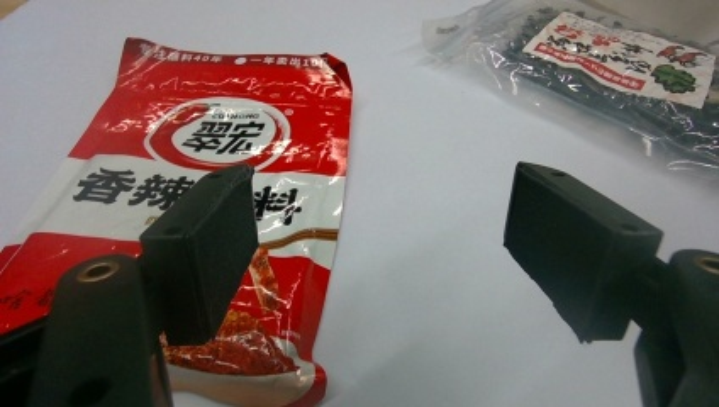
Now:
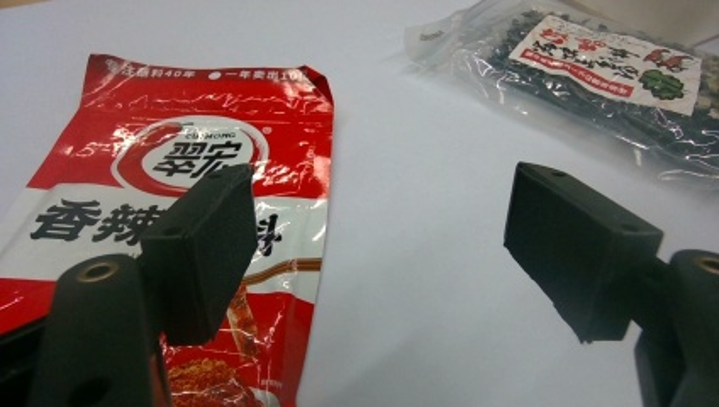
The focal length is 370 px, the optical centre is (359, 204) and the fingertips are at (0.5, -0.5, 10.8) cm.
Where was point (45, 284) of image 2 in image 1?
[86, 239]
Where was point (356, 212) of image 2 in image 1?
[371, 193]
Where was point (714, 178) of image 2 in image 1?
out of view
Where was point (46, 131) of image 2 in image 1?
[85, 107]
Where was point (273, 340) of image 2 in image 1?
[293, 296]
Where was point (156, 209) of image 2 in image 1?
[185, 180]
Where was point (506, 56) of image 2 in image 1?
[520, 50]
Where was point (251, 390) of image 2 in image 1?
[272, 339]
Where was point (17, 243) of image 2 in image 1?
[62, 204]
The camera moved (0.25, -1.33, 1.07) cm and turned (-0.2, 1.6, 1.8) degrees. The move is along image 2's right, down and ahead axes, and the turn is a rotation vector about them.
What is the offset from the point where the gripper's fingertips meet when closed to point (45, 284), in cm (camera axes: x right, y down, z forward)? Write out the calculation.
In image 1: (86, 239)
Lens distortion: small
Corrected for the turn = (86, 239) rotated by (0.2, -1.6, -1.8) degrees = (71, 247)
Parallax in y = 247 - 284 = -37 px
Pixels from centre = 247 - 204 = 43 px
Depth = (focal length * move down - pixels from centre * move ahead) / parallax = (370 * (-1.33) - 43 * 1.07) / (-37) = (-492.1 - 46.01) / (-37) = -538.11 / (-37) = 14.5 cm
Right of the camera ~ -12.5 cm
Down from the camera ~ 3.2 cm
Offset = (right, down, depth) - fingertips = (-12.5, 3.2, 14.5) - (0.5, -0.5, 10.8) = (-13.0, 3.7, 3.7) cm
If I closed now, would that point be between the fingertips? no
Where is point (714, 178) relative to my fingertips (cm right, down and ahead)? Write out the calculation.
In image 1: out of view, so can't triangulate
Estimated depth ~ 21.5 cm
Right of the camera ~ 20.9 cm
Down from the camera ~ -1.5 cm
Offset = (right, down, depth) - fingertips = (20.9, -1.5, 21.5) - (0.5, -0.5, 10.8) = (20.4, -1.0, 10.7) cm
If I closed now, would that point be between the fingertips? no
